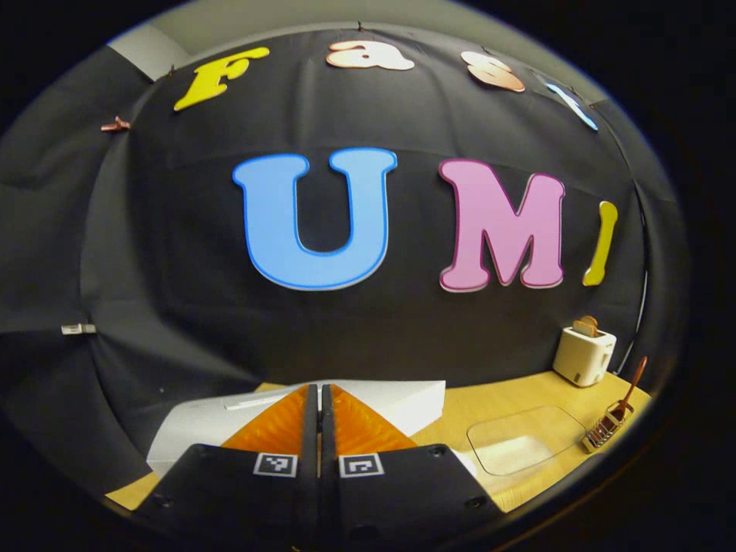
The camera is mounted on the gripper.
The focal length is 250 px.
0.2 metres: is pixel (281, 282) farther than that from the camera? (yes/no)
yes
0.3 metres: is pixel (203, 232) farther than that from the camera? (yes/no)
yes
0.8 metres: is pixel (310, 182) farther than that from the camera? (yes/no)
no
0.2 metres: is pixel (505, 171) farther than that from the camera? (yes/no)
yes
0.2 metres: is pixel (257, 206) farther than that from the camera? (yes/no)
yes
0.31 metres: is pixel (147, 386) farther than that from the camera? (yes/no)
yes
